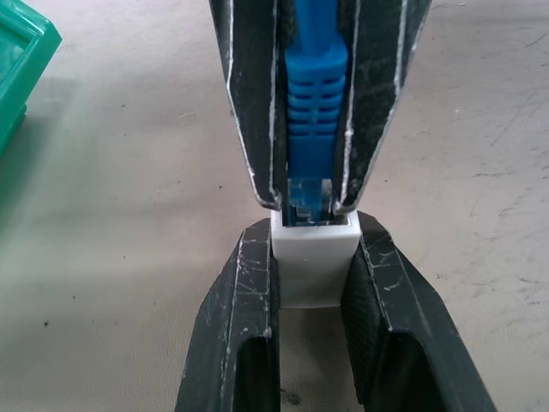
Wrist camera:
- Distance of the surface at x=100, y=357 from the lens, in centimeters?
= 8.4
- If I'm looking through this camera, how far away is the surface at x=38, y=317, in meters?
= 0.090
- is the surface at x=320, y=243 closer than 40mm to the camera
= no
